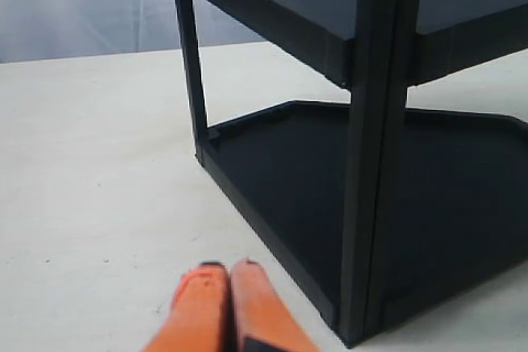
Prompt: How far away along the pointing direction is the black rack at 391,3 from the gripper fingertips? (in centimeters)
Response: Still 11.1cm.

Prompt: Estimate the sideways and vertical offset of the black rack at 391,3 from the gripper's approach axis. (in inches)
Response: Move the gripper 2.4in to the right and 2.1in up.

